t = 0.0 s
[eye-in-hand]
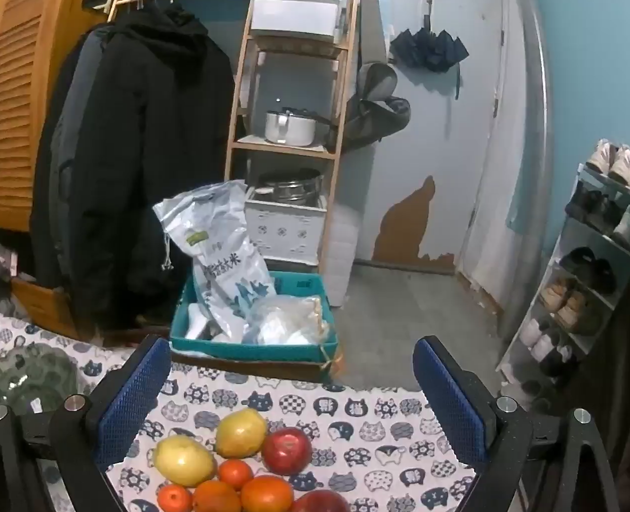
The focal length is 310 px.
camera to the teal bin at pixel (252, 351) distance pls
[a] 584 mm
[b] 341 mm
a
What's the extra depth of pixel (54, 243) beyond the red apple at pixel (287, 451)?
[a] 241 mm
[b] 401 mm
a
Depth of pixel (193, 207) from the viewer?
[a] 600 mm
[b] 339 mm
a
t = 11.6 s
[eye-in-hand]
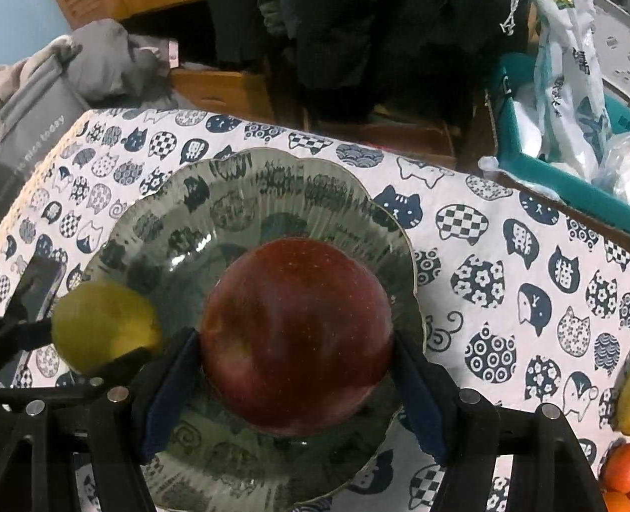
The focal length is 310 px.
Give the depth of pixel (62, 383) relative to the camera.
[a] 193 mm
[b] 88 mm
a
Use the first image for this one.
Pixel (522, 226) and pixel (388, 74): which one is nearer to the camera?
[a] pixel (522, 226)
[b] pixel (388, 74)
b
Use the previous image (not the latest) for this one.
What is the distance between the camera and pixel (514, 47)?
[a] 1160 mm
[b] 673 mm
a
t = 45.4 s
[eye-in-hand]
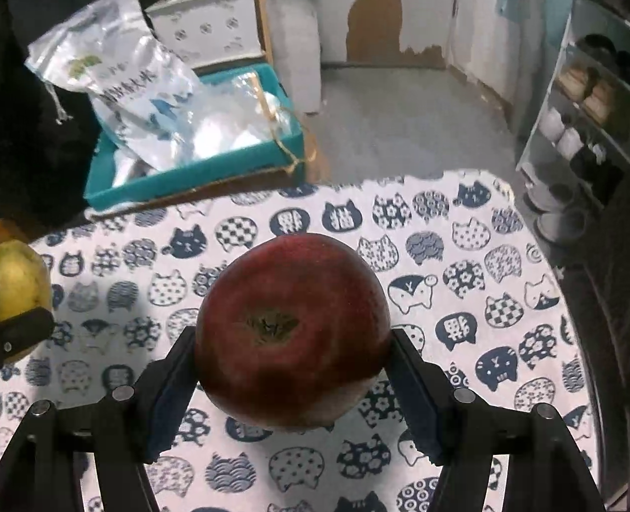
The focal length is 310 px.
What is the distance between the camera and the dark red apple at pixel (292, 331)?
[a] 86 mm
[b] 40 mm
a
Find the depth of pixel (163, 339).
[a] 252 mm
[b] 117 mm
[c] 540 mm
a
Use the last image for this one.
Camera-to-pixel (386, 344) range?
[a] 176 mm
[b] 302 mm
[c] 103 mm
c
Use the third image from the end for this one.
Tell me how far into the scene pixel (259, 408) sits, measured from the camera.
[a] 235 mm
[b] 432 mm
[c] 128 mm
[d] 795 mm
b
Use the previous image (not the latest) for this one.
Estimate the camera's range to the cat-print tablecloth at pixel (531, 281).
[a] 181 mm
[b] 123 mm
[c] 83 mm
a
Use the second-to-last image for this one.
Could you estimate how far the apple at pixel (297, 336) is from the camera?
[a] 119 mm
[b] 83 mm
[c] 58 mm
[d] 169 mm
b
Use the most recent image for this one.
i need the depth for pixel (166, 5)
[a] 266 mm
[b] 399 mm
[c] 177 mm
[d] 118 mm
b
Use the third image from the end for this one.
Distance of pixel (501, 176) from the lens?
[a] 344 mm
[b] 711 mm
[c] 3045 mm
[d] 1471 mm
d
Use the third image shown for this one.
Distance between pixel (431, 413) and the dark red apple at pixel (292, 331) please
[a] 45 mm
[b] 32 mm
a
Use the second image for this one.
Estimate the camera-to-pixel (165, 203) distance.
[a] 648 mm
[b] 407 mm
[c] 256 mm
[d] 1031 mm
c
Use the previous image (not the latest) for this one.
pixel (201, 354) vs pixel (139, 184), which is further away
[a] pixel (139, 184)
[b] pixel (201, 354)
a
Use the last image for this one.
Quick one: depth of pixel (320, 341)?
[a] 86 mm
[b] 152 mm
a
